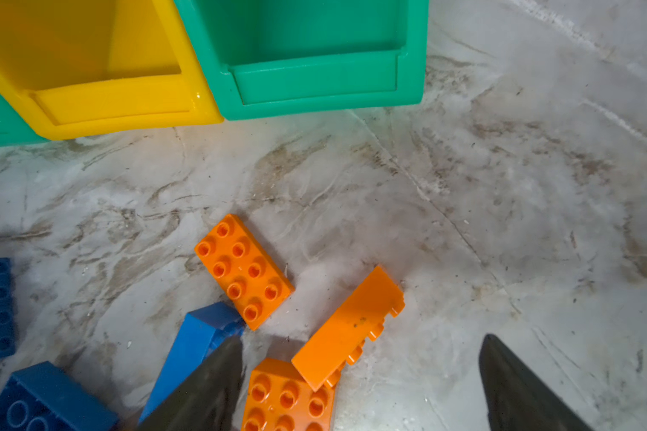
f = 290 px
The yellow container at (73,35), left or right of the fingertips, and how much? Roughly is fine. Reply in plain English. The left/right gap between the gripper fingers and the yellow container at (73,35) measures 20cm to the left.
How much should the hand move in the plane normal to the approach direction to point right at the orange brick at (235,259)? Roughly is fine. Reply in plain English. To line the gripper up with the orange brick at (235,259) in its own frame, it should move 8cm to the left and 3cm down.
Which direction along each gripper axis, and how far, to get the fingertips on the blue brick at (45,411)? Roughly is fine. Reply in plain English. Measured from the fingertips in the gripper frame, the blue brick at (45,411) lies 19cm to the left, 10cm down and 3cm forward.
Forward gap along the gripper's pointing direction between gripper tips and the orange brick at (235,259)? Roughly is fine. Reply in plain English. Depth-wise, along the approach, the orange brick at (235,259) lies in front of the fingers by 8cm.
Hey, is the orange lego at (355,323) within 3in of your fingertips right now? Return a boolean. true
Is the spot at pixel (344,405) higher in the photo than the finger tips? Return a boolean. False.
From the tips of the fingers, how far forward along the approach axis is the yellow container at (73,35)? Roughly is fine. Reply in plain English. Looking down the gripper's axis, the fingertips are behind the yellow container at (73,35) by 16cm.
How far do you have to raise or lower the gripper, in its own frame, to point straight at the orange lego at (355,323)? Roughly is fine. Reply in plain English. In the tool frame, the vertical correction needed to align with the orange lego at (355,323) is 4cm down.
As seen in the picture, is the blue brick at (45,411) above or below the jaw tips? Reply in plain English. The blue brick at (45,411) appears below the jaw tips in the picture.
